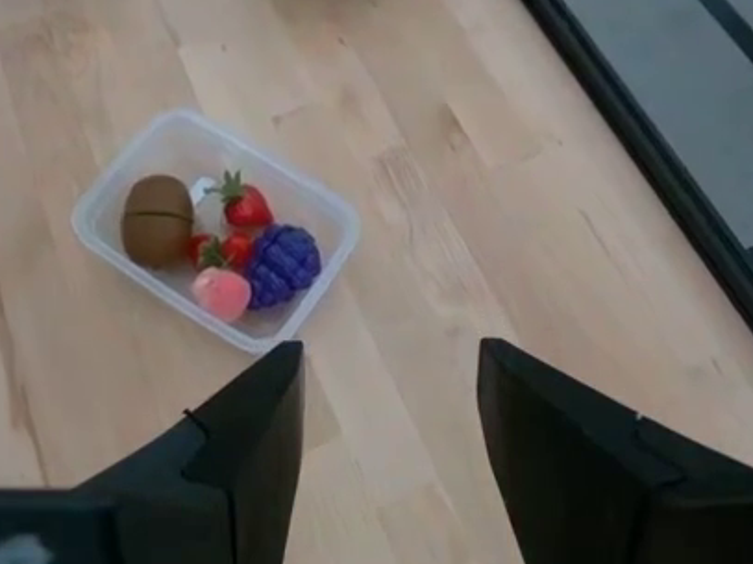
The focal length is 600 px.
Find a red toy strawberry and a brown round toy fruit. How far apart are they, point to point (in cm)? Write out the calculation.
Red toy strawberry: at (245, 204), depth ≈ 42.8 cm
Brown round toy fruit: at (158, 209), depth ≈ 40.2 cm
Difference across the image ≈ 5.5 cm
Depth difference = 42.8 - 40.2 = 2.6 cm
Straight-line distance = √(difference across the image² + depth difference²) = √(5.5² + 2.6²) = 6.1 cm
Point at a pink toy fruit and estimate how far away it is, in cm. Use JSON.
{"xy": [221, 287], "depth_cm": 38.6}
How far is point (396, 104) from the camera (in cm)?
49.5
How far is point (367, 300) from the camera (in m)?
0.435
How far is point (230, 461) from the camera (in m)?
0.063
